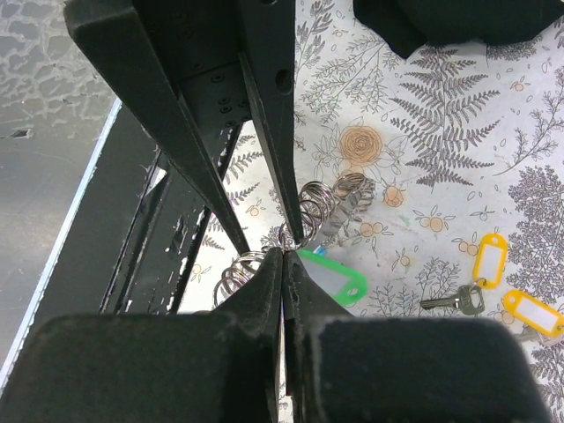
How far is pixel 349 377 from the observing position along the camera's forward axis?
31 millimetres

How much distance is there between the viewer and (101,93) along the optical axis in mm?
350

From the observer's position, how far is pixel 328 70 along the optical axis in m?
0.34

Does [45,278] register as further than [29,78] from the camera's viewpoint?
No

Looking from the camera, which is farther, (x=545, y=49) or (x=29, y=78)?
(x=29, y=78)

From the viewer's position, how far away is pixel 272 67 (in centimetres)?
13.2

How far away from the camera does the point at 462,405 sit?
29mm

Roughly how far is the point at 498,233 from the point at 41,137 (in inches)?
17.49

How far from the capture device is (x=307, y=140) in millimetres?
326

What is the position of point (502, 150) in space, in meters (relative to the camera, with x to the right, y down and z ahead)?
(0.198, -0.059, 0.310)

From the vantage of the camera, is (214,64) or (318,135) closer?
(214,64)

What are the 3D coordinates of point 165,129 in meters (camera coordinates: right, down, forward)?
(-0.047, -0.034, 0.134)

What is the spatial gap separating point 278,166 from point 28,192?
1.007 feet

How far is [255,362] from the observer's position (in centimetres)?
4.8

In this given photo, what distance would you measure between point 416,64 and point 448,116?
0.06 meters

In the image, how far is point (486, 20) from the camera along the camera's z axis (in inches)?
11.90

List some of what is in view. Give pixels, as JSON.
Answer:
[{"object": "green key tag", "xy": [336, 276]}]

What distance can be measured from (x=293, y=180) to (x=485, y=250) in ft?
0.71
